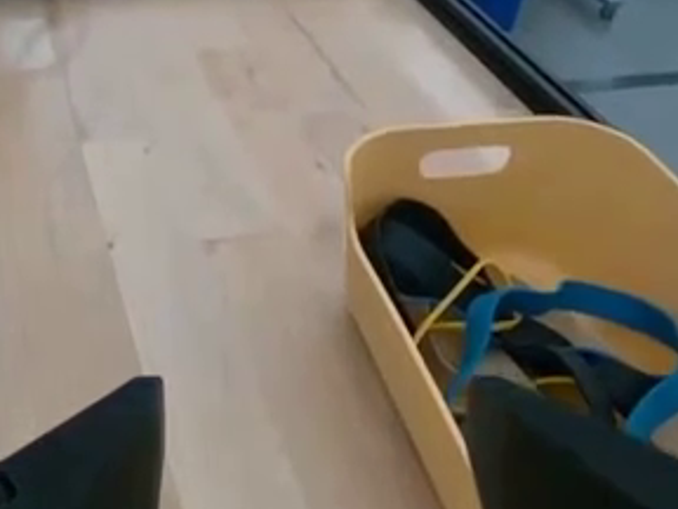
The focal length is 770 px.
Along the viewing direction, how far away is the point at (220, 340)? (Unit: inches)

13.3

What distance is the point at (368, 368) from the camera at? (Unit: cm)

34.1

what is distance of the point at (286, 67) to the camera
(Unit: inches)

21.0

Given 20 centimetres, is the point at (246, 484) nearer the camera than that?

no

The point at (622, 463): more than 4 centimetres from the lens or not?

yes

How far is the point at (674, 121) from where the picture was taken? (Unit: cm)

236.4

